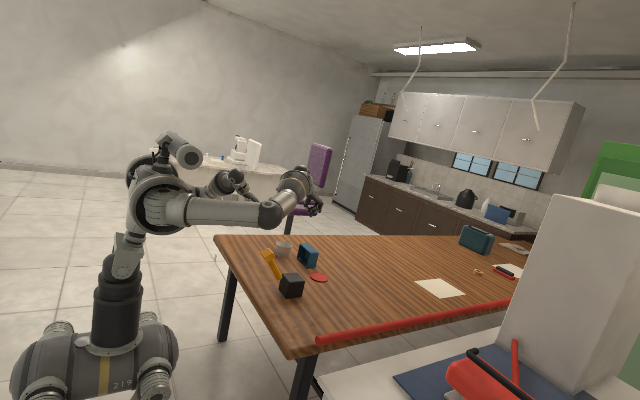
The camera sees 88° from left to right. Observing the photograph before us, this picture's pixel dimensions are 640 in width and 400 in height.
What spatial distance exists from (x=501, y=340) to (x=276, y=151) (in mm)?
5580

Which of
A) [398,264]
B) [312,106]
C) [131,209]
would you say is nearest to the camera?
[131,209]

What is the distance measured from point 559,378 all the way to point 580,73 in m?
4.015

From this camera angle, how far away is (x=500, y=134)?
4.232 metres

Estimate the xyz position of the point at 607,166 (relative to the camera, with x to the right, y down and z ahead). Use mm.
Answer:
(2036, -237, 2334)

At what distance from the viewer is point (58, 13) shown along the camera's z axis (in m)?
4.412

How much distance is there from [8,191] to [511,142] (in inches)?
239.49

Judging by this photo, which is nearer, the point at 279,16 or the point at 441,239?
the point at 441,239

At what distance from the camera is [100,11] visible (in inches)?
182.03

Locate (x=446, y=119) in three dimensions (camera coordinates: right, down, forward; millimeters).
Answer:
(1887, -1201, 4915)

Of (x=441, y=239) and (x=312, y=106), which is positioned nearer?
(x=441, y=239)

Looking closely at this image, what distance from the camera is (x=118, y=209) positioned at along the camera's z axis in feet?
13.419

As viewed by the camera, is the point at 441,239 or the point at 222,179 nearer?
the point at 222,179

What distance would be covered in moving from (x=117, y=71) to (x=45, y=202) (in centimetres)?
225.6

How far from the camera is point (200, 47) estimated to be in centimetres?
539.3

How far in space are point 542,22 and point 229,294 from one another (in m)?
3.835

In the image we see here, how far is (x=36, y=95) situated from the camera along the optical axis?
455.1 centimetres

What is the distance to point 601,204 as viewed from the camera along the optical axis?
1.472 meters

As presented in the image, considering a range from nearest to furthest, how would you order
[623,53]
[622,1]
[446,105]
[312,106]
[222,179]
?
[222,179], [622,1], [623,53], [446,105], [312,106]

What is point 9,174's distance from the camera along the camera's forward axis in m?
4.415

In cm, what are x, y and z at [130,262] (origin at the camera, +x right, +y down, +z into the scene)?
(-67.6, 22.3, 117.5)

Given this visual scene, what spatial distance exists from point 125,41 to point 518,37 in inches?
208.07

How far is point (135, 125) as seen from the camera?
526.2 centimetres
